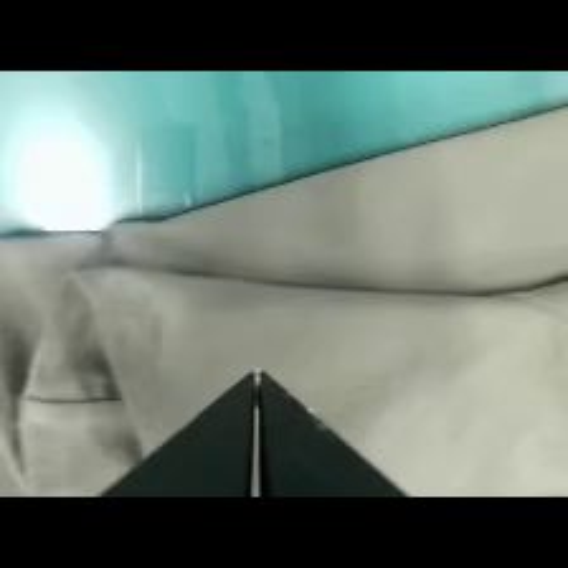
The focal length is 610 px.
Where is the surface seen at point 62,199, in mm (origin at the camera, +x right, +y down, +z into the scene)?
(-81, -38, 243)

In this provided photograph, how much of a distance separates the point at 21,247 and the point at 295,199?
0.112m

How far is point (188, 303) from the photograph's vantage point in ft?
0.822

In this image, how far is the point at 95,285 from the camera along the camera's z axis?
0.246m

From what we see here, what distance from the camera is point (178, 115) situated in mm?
241

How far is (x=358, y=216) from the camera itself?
0.253 m

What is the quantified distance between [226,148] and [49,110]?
2.75 inches

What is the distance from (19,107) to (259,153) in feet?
0.310

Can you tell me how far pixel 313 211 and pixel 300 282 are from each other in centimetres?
3.0

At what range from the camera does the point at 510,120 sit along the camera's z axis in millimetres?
260

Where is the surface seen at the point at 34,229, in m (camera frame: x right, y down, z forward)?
(-0.092, -0.026, 0.244)

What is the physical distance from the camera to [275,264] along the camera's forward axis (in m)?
0.255

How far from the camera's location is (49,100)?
0.235 meters

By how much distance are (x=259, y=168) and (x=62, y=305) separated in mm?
98

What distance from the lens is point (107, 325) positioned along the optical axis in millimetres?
249

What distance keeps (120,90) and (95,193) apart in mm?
42

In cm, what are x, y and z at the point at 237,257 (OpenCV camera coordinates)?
(-1.2, -1.5, 25.3)

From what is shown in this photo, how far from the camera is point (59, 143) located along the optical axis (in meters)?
0.238
